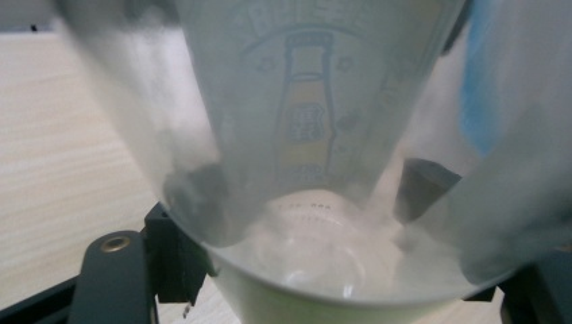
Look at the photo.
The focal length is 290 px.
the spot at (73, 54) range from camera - 0.310 m
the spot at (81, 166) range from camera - 0.220 m
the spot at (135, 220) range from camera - 0.198 m
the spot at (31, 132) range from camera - 0.233 m
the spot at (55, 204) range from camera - 0.194 m
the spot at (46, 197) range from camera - 0.197 m
